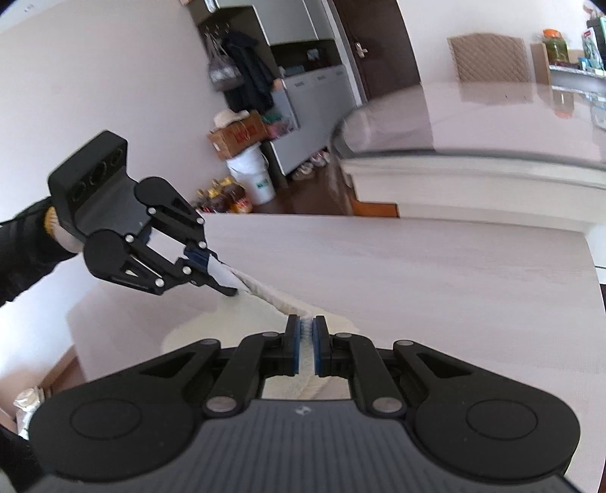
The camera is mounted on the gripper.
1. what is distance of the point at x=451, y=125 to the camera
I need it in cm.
30.6 cm
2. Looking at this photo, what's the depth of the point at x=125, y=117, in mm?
1517 mm
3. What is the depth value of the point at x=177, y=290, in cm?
37.8 cm
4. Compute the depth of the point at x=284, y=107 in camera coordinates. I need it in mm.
2288 mm
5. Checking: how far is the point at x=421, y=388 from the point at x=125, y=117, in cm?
220.2 cm
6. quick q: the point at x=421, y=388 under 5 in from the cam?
yes
